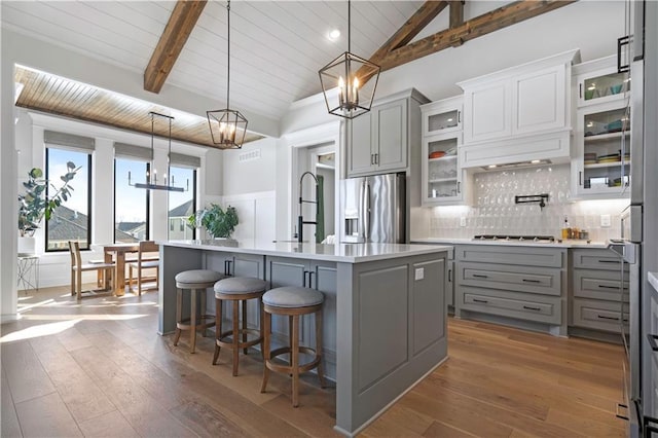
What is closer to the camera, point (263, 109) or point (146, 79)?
point (146, 79)

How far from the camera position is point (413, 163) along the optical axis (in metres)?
4.41

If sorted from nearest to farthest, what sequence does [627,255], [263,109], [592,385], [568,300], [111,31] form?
[627,255], [592,385], [568,300], [111,31], [263,109]

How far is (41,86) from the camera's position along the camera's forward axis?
473cm

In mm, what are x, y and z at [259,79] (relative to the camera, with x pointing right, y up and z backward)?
(-1114, 2237, -5254)

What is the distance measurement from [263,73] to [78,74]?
7.89ft

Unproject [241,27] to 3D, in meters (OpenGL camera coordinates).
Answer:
(-1.16, 2.54, -4.33)

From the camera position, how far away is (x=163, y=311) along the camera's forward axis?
3.29 meters

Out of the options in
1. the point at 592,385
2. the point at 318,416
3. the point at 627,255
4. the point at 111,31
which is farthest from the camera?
the point at 111,31

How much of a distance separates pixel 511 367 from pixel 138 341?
3.25 meters

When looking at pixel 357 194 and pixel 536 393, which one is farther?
pixel 357 194

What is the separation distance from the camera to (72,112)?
573 cm

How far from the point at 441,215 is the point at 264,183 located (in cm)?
427

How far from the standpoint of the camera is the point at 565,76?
3.34 m

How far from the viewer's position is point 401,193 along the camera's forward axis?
4367 mm

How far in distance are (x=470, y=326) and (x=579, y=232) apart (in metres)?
1.55

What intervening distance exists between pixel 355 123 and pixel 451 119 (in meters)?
1.38

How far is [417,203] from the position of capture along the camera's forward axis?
448 cm

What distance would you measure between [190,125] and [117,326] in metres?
4.39

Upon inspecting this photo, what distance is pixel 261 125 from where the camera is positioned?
6.00 metres

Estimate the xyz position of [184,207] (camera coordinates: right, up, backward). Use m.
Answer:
(-3.53, 0.29, -8.00)

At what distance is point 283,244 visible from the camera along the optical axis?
2943 millimetres

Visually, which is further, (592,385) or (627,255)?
(592,385)
